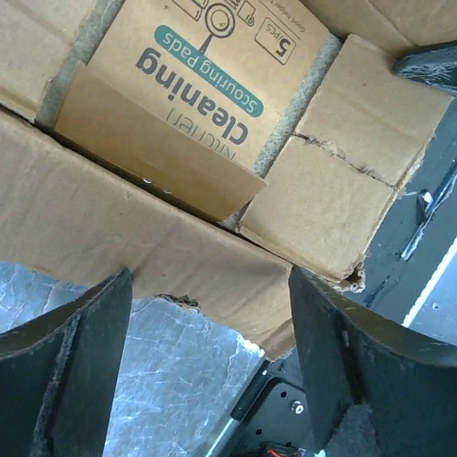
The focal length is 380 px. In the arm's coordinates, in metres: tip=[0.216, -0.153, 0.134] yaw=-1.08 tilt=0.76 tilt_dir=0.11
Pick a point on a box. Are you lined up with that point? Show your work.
Box: pixel (400, 26)
Spot straight below the gripper: (206, 273)
Gap right in the picture: about 0.077 m
Gap up in the picture: about 0.098 m
Picture right, in the arm's axes = (cos(yaw), sin(yaw)) = (cos(-1.08), sin(-1.08)) = (0.471, -0.882)
Picture up, in the arm's axes = (-sin(yaw), cos(yaw)) = (0.882, 0.471)
Move = gap right * picture right + gap up * picture up = 0.077 * (0.471, -0.882) + 0.098 * (0.882, 0.471) = (0.123, -0.022) m
Target = tip + move = (0.216, -0.153) + (0.123, -0.022) = (0.339, -0.175) m
Distance to move = sqrt(0.123^2 + (-0.022)^2) = 0.125 m
Lined up (within 0.02 m)? 0.125 >= 0.02, so no
